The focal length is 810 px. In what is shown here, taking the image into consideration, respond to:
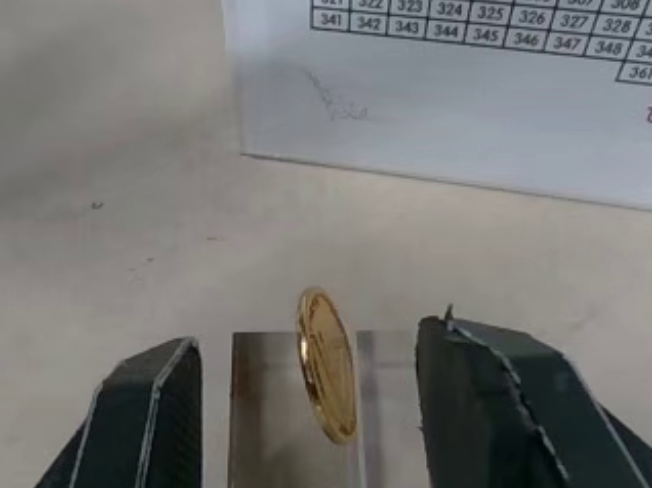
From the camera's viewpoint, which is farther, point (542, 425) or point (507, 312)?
point (507, 312)

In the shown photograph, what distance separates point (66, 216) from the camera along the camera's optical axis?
0.161 metres

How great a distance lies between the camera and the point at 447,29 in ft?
0.477

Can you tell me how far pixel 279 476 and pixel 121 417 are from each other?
1.78 inches

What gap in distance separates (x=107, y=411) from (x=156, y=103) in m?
0.121

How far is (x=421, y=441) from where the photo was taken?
118 mm

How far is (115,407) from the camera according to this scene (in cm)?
7.3

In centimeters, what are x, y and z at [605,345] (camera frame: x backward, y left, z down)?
(-15.0, -5.0, 1.9)

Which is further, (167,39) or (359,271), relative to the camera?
(167,39)

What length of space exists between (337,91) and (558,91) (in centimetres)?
4.0

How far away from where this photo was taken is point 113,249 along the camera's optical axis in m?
0.156

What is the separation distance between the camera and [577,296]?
15.6 cm

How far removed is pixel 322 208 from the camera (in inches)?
6.57

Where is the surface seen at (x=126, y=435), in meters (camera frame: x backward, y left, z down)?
(-0.070, 0.018, 0.017)

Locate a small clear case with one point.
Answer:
(322,452)

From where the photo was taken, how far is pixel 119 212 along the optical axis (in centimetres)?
16.3

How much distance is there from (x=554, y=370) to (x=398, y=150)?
9.4cm

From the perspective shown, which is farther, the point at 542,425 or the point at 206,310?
the point at 206,310
